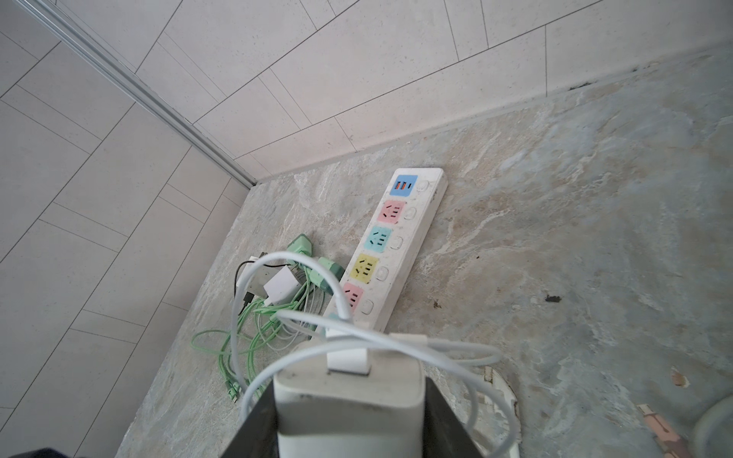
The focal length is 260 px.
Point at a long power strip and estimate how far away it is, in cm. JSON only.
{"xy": [378, 271], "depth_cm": 32.3}
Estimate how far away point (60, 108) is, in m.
0.51
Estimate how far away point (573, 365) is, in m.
0.21
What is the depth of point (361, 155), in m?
0.52
